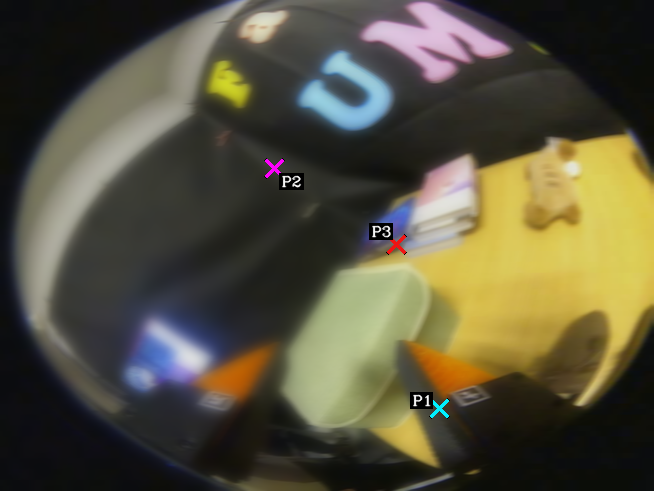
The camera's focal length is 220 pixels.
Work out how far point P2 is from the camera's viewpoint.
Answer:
approx. 114.2 centimeters
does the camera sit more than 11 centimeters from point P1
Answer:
no
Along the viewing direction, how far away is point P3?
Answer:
approx. 59.6 centimeters
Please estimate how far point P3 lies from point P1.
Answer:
approx. 56.6 centimeters
